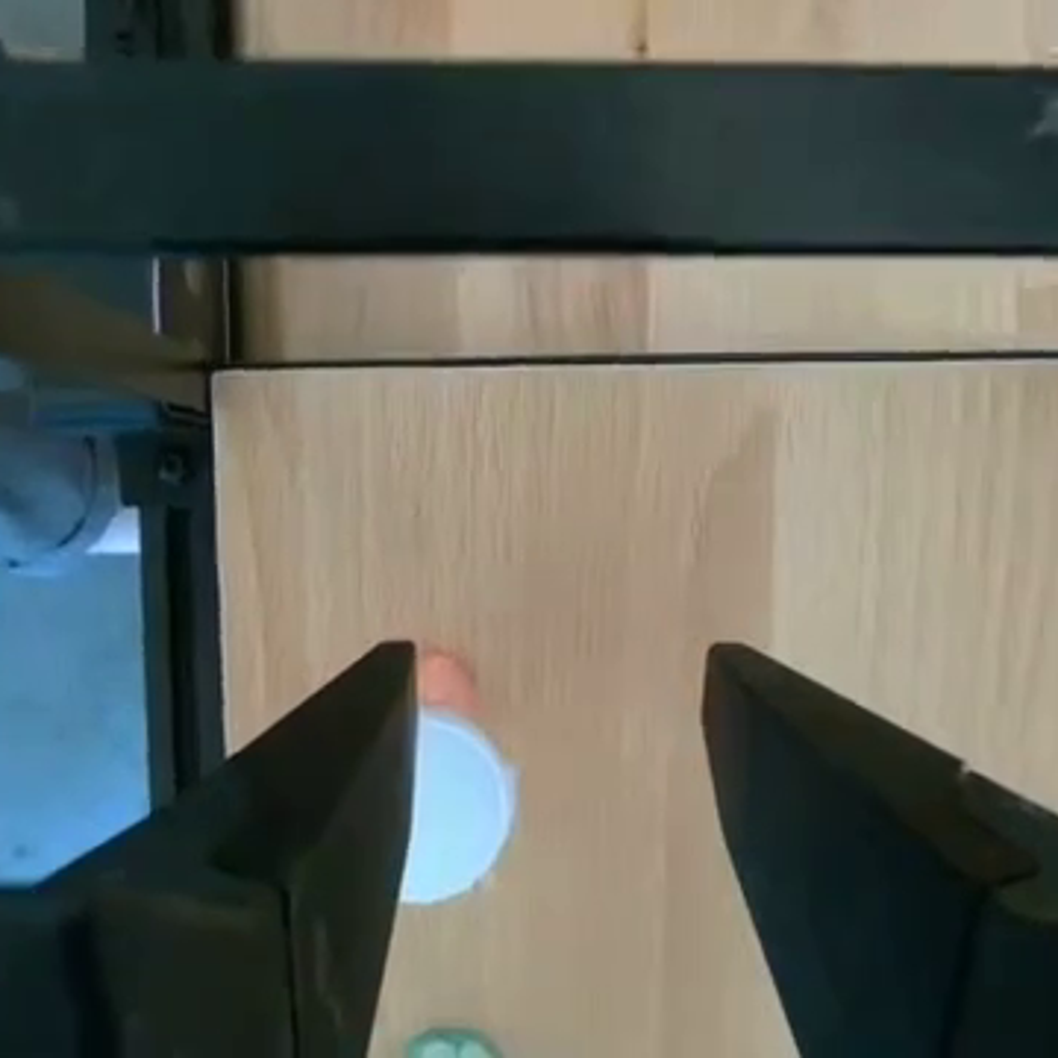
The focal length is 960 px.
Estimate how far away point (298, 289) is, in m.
0.229
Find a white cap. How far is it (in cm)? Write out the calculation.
Pixel: (462, 774)
Edge pixels: (453, 893), (471, 724)
Size in the image = √((471 − 453)² + (893 − 724)²) = 170 px
Physical size ≈ 2.4 cm
Depth = focal length × physical size / size in the image = 960 × 2.4 / 170 = 13.6 cm
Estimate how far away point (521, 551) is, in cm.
18.8
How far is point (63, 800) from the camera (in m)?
0.994
